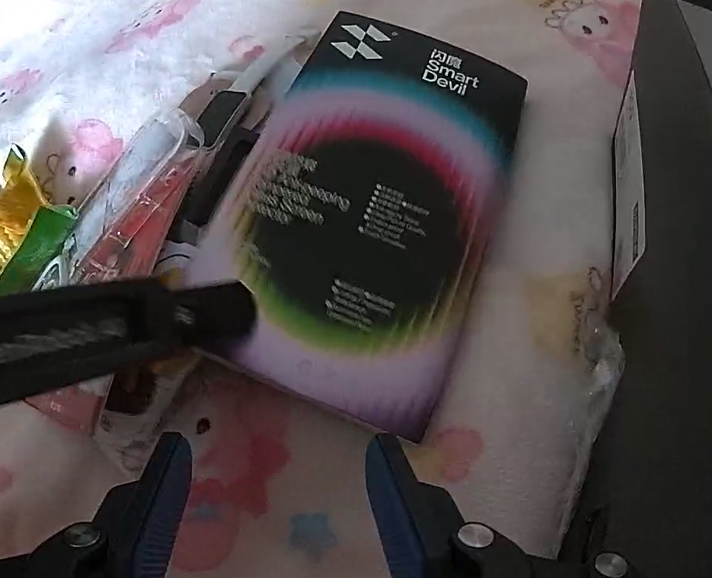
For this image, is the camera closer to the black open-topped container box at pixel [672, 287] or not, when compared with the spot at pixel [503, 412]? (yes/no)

Yes.

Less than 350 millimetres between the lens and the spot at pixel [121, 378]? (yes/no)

Yes.

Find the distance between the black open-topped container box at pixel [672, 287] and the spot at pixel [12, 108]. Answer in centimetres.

About 44.5 centimetres.

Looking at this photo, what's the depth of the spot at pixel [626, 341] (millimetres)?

About 147 millimetres.

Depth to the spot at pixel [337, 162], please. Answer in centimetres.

About 18.7 centimetres.

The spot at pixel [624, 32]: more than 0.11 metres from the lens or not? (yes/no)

Yes.

